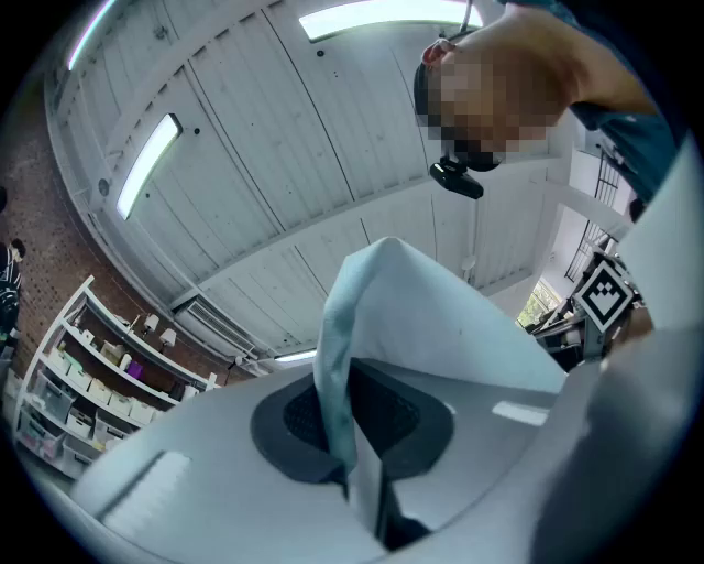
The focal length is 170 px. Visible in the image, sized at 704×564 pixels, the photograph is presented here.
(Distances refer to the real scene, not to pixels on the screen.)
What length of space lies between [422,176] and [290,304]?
2.199m

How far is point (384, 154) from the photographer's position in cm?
118.7

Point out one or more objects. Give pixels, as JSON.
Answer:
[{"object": "tablecloth", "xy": [440, 331]}]

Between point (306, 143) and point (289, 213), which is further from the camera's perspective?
point (289, 213)

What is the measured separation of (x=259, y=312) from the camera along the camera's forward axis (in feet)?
7.628

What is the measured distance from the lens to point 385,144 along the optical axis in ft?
3.727

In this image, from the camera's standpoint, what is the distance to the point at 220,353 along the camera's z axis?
8.333 feet

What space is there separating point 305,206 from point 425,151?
3.900ft

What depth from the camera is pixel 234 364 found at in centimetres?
239.1

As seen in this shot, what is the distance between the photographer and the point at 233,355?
263.5cm

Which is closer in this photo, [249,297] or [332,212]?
[332,212]

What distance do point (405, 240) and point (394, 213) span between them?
0.352 meters

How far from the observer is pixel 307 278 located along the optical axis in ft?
6.503

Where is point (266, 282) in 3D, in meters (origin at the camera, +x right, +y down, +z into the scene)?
(-1.040, 0.031, 1.974)

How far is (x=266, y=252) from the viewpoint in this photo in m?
1.472

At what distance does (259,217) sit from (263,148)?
63.6 cm

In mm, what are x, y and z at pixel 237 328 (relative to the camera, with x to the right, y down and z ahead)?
(-1848, 806, 2385)
